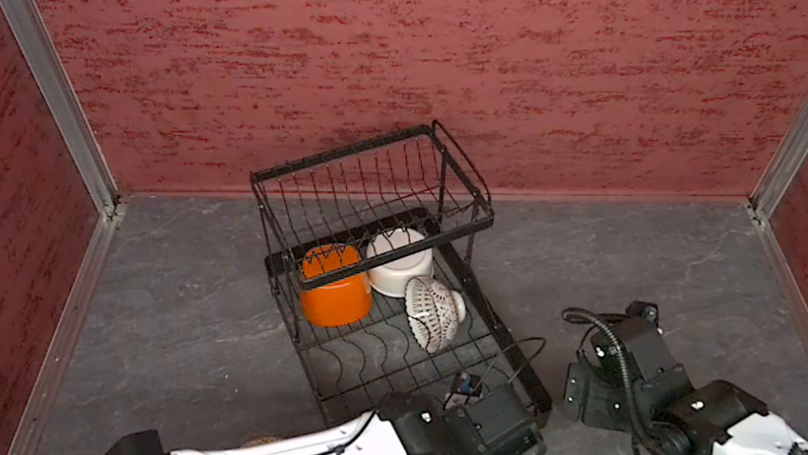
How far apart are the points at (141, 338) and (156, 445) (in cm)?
62.8
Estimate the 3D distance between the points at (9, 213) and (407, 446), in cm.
74.4
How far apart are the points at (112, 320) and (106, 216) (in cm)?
28.2
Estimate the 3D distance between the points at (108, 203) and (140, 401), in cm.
44.3
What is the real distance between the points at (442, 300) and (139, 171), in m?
0.643
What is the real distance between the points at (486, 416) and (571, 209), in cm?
69.4
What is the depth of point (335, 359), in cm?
100.2
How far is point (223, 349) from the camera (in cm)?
103.9
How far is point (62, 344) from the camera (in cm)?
109.5
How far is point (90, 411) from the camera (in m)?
0.971
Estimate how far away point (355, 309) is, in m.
1.034
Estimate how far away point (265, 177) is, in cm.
92.8
